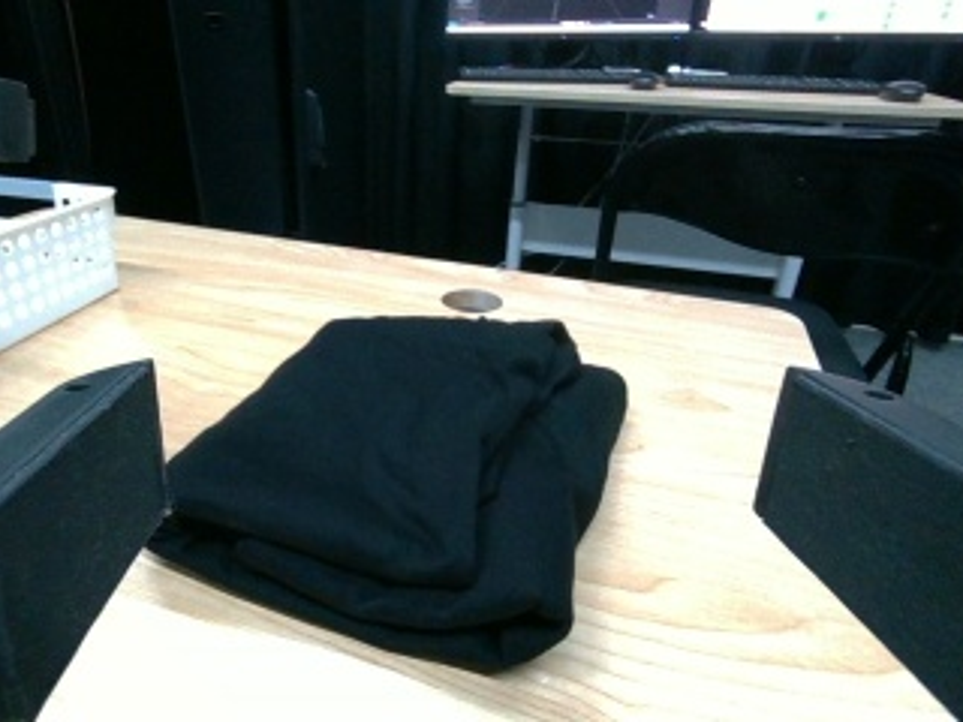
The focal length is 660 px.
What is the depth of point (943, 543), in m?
0.07
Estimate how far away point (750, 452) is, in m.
0.35
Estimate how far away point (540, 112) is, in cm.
193.9
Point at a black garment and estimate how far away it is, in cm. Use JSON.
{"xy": [386, 491], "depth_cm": 27.0}
